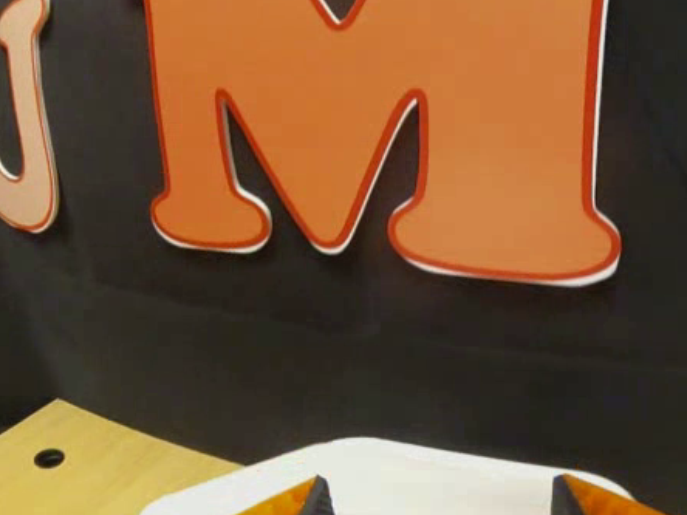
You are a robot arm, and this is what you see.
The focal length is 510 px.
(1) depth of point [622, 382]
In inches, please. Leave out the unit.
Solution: 12.5
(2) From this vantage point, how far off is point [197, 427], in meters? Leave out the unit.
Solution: 0.554
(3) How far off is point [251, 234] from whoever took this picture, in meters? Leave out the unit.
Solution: 0.360
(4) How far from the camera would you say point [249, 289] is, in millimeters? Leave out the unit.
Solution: 398
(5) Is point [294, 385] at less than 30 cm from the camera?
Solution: No.
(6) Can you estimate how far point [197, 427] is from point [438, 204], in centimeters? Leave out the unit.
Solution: 44.5
